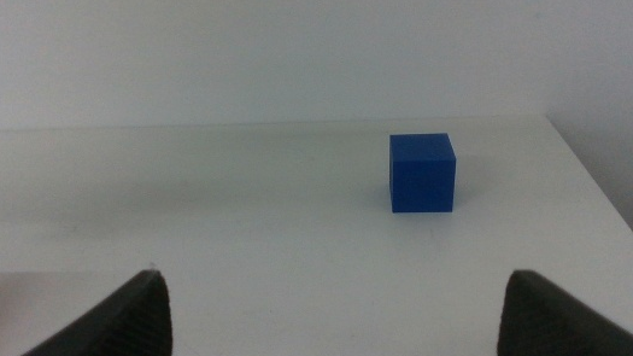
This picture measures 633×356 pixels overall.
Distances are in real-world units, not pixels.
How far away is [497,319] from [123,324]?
303 mm

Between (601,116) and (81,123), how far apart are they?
1.981 feet

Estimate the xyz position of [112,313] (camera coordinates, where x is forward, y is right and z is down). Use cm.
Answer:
(9.4, -3.5, 2.3)

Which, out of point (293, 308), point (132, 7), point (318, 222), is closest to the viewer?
point (293, 308)

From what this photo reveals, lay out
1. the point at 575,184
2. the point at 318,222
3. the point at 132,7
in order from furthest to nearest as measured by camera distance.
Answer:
the point at 132,7 → the point at 575,184 → the point at 318,222

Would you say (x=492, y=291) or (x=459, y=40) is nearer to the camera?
(x=492, y=291)

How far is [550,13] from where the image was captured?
1.866 ft

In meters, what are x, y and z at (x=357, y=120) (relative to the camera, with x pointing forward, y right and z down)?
(0.636, 0.048, -0.068)

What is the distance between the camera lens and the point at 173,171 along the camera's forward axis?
55.1 centimetres

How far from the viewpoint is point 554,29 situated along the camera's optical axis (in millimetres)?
576

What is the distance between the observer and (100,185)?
1.748 ft

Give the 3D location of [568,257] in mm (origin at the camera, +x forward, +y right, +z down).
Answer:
(401, 181, 57)

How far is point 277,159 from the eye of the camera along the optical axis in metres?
0.562

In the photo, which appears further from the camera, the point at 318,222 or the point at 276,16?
the point at 276,16

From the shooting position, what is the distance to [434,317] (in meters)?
0.353

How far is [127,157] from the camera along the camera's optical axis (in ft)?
1.921

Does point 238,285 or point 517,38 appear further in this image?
point 517,38

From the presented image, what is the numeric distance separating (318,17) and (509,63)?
0.694 ft

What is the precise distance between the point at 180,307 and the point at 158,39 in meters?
0.343

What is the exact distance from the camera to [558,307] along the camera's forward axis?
0.324 feet

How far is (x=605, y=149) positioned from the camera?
2.092ft

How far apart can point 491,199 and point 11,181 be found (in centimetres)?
46.8

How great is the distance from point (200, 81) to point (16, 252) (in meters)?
0.275
